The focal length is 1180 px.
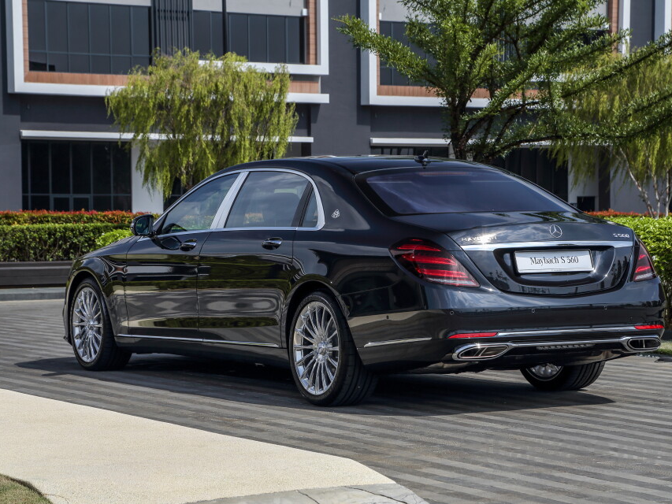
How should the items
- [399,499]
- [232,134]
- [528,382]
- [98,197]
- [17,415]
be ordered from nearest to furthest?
[399,499]
[17,415]
[528,382]
[232,134]
[98,197]

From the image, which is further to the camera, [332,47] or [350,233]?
[332,47]

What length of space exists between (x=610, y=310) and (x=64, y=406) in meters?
3.65

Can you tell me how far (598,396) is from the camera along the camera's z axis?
8.62 meters

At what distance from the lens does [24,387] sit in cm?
924

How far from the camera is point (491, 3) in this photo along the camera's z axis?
1590cm

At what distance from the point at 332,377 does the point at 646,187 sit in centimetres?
3185

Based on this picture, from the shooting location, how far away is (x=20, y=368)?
1046 centimetres

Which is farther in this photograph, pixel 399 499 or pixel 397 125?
pixel 397 125

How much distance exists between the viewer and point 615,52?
119 ft

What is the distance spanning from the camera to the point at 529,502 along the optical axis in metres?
5.33

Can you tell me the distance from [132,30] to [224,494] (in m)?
38.8

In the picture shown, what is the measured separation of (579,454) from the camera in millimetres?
6393

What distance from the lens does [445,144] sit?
4656 centimetres

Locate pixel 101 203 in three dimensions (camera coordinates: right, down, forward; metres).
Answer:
(-8.49, -1.75, 42.70)

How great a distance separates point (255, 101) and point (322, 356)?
84.7ft

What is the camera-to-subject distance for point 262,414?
25.5 feet

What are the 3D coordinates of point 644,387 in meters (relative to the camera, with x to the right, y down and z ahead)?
(2.38, 1.04, 9.11)

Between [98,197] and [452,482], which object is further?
[98,197]

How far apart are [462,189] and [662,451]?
255cm

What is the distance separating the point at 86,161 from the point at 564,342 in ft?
120

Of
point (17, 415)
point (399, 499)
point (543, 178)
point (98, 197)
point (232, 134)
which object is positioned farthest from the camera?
point (543, 178)

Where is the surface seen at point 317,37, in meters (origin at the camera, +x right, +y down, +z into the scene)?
(-0.67, -7.99, 43.94)
